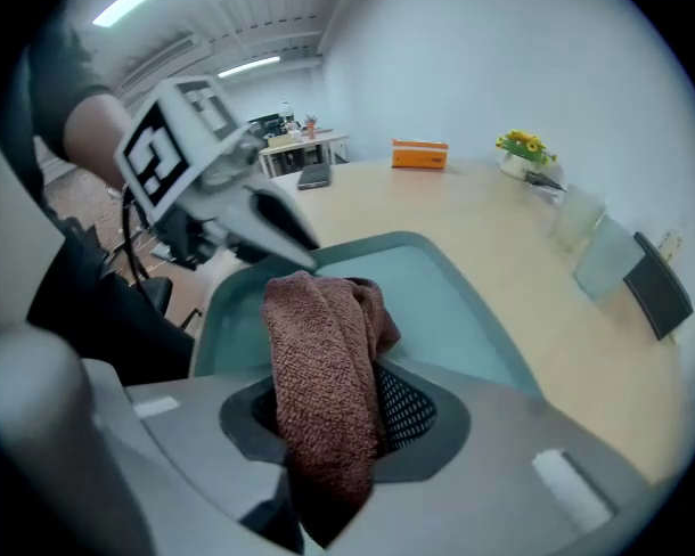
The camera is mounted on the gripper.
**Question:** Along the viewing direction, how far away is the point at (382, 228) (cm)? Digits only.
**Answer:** 22.9

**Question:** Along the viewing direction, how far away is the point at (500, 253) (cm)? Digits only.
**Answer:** 17.8

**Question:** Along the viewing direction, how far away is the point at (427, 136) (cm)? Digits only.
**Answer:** 88.5

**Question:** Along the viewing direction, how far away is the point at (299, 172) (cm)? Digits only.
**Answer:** 46.3

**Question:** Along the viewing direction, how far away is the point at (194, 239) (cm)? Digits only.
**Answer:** 11.2

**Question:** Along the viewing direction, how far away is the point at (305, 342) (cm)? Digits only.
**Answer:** 7.8

